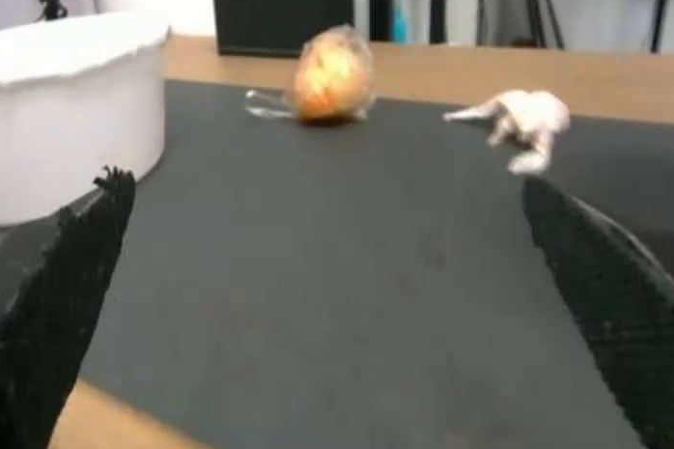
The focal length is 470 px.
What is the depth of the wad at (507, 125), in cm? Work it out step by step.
Real size ≈ 6.8 cm
Edge pixels: (492, 145), (537, 90)
Apparent size = √((537 − 492)² + (145 − 90)²) = 71 px
Distance from the camera = focal length × real size ÷ apparent size = 470 × 6.8 ÷ 71 = 45.0 cm
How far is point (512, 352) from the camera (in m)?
0.236
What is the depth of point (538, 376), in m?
0.224
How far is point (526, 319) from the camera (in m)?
0.252
